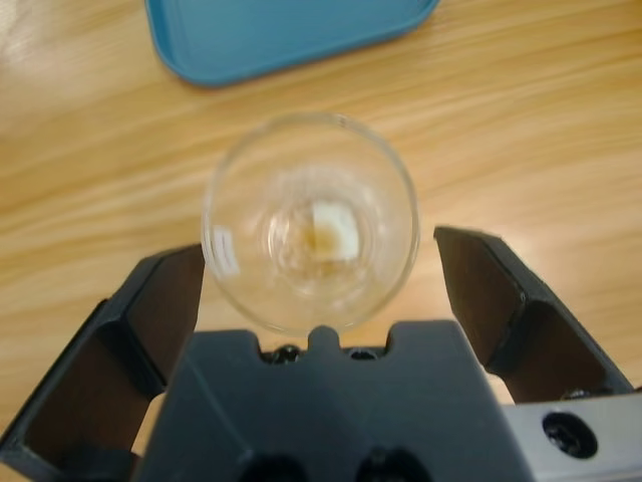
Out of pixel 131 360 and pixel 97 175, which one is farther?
pixel 97 175

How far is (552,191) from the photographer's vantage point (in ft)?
0.565

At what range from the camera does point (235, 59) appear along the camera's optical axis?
18.2 cm

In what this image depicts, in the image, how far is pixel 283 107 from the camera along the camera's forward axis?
18.3 centimetres

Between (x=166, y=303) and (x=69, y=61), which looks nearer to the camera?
(x=166, y=303)

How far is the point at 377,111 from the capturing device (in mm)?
179

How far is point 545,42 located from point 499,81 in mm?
36

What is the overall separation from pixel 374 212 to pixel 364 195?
12mm

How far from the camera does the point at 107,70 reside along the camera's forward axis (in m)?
0.191

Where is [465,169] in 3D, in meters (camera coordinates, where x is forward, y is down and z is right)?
(0.176, -0.054, 0.082)

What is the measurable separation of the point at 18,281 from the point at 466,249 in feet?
0.923

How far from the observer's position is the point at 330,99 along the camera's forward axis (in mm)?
181

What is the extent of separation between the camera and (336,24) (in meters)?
0.176

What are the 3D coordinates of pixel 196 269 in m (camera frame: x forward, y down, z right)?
(0.108, 0.003, -0.048)

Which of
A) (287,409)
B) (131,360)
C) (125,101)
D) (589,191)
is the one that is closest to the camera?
(287,409)

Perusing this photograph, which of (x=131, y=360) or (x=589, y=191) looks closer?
(x=131, y=360)

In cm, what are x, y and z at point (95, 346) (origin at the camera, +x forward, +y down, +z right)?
(6.7, 2.0, -5.2)

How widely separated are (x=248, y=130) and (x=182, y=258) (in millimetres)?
117

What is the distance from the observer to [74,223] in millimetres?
197

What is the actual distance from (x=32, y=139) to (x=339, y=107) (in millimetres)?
210

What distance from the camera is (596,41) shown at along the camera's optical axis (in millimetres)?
167

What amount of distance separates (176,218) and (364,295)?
0.129 m

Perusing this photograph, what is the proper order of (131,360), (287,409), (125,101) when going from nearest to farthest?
(287,409) < (131,360) < (125,101)
